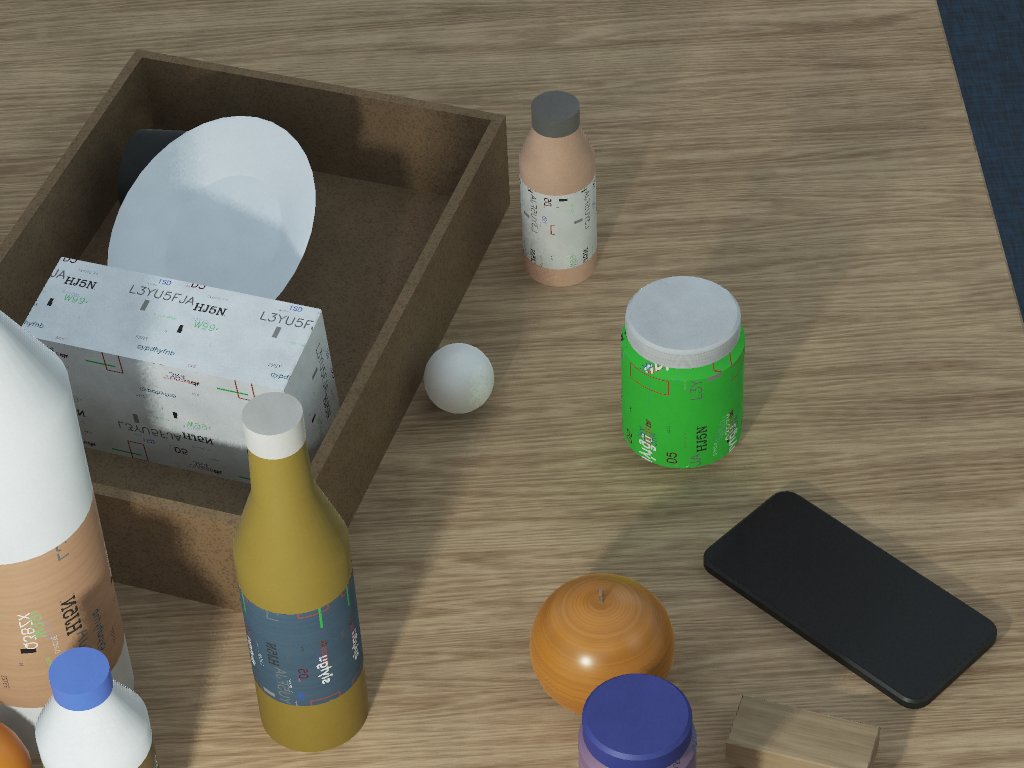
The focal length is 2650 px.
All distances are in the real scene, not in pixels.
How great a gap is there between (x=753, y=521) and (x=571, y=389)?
0.160m

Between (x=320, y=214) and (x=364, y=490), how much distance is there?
0.835 feet

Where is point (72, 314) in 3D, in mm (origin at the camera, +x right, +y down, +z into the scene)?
(-256, -40, 1541)

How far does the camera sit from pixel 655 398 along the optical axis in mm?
1535

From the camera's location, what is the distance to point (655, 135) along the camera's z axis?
5.907ft

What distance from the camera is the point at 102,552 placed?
139.0 cm

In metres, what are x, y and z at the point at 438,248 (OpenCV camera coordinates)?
(-0.045, -0.083, 1.618)

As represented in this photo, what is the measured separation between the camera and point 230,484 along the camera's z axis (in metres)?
1.578

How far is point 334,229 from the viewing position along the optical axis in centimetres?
173.9

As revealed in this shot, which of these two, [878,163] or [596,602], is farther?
[878,163]

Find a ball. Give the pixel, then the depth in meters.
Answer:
(458, 378), 1.587 meters

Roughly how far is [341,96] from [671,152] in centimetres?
22.9

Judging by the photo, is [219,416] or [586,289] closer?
[219,416]

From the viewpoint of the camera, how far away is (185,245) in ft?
5.449

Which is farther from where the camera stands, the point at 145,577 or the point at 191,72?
the point at 191,72

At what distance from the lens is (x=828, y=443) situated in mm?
1588

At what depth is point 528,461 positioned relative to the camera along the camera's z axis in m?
1.587

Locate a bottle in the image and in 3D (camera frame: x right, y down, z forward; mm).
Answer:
[558, 193], at (29, -118, 1641)

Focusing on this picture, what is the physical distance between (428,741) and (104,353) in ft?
0.969
